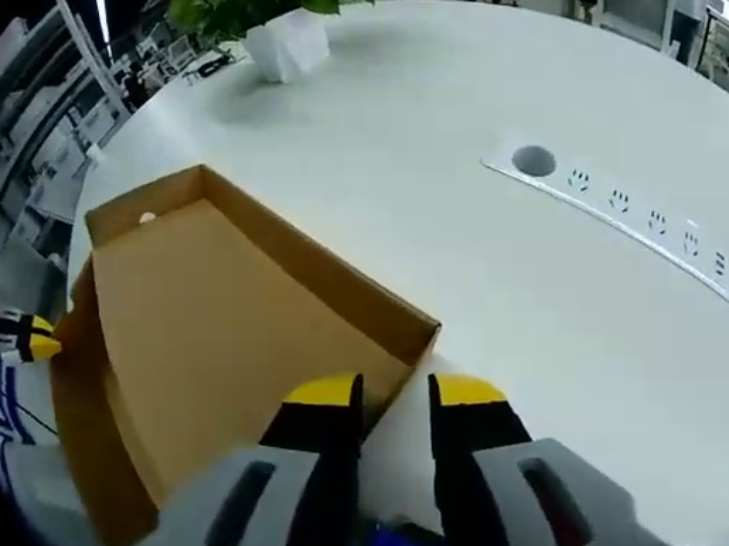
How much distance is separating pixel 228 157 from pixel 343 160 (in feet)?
0.635

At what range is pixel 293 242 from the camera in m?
0.199

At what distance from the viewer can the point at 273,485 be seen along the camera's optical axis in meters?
0.052

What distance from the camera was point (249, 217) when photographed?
0.235 meters

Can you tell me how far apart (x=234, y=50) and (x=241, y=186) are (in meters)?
0.921

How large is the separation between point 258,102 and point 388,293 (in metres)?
0.459

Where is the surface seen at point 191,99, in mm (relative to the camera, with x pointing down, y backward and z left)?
(-458, -623, 497)

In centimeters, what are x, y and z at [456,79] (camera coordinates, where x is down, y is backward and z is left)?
(-24.8, -31.2, -11.4)

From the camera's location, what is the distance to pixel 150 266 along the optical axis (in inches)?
9.08

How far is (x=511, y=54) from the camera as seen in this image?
1.051 feet

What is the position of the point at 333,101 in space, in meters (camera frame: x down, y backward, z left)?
(-0.232, -0.357, 0.047)

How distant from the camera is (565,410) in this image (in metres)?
0.137

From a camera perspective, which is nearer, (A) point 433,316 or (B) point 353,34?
(A) point 433,316

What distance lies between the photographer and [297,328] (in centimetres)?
19.1

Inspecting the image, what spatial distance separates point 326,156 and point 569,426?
1.054 feet

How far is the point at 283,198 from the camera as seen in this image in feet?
0.939

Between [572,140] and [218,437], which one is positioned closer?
[218,437]

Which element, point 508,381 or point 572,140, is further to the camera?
point 572,140

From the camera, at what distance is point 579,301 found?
0.530 feet

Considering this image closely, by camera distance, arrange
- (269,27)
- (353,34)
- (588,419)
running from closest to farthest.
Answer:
1. (588,419)
2. (269,27)
3. (353,34)

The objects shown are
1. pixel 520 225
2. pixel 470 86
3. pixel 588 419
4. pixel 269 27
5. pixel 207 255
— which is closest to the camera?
pixel 588 419

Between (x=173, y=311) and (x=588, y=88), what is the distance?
517 millimetres

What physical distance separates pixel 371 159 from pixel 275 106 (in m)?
0.246
